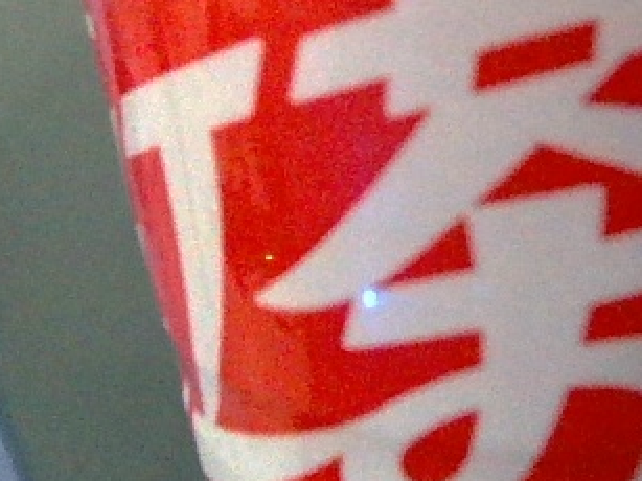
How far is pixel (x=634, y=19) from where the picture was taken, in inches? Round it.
2 inches.
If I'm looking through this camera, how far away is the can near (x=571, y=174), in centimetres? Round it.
6 centimetres.
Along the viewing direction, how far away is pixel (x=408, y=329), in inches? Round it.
3 inches.
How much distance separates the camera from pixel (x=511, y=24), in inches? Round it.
2 inches.
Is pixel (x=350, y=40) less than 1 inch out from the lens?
No.
